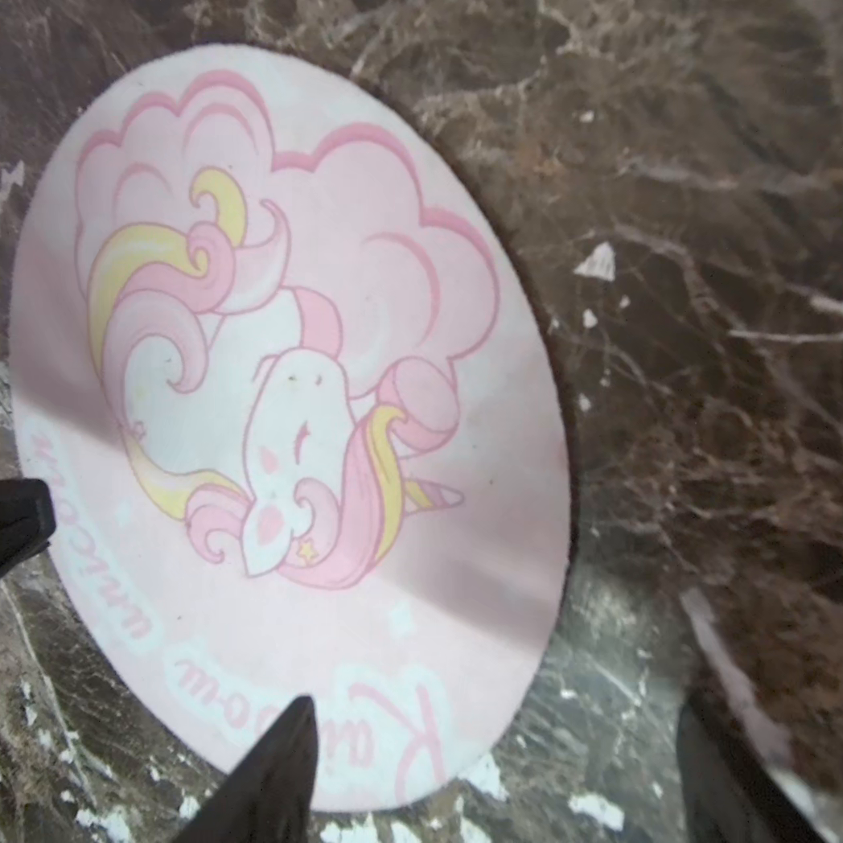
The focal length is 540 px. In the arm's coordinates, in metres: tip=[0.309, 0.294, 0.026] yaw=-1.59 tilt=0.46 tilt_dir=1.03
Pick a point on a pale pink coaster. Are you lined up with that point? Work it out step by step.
Pale pink coaster: pixel (291, 418)
Going straight down, the gripper lands at: (549, 611)
Gap right in the image ≈ -0.066 m
Gap up in the image ≈ 0.029 m
Image right, in the arm's axes = (cos(yaw), sin(yaw)) = (cos(-1.59), sin(-1.59)) = (-0.019, -1.000)
Image up, in the arm's axes = (-sin(yaw), cos(yaw)) = (1.000, -0.019)
Move = gap right * image right + gap up * image up = -0.066 * (-0.019, -1.000) + 0.029 * (1.000, -0.019) = (0.030, 0.065) m
New position = tip + move = (0.309, 0.294) + (0.030, 0.065) = (0.339, 0.359) m
Distance to move = sqrt(0.030^2 + 0.065^2) = 0.072 m
Lined up (within 0.02 m)? 0.072 >= 0.02, so no
